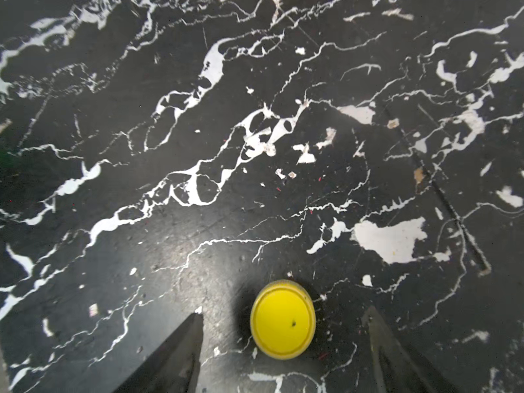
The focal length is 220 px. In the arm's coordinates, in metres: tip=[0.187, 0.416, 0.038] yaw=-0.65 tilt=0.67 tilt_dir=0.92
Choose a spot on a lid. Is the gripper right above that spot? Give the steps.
Lid: at (283, 320)
Where the gripper would land: (288, 314)
Gap right in the image: about -0.003 m
Gap up in the image: about -0.002 m
Image right, in the arm's axes = (cos(yaw), sin(yaw)) = (cos(-0.65), sin(-0.65)) = (0.796, -0.605)
Image up, in the arm's axes = (-sin(yaw), cos(yaw)) = (0.605, 0.796)
Move = gap right * image right + gap up * image up = -0.003 * (0.796, -0.605) + (-0.002) * (0.605, 0.796) = (-0.004, 0.000) m
Target = tip + move = (0.187, 0.416) + (-0.004, 0.000) = (0.183, 0.416) m
Distance to move = sqrt((-0.004)^2 + 0.000^2) = 0.004 m
Lined up (within 0.02 m)? 0.004 < 0.02, so yes
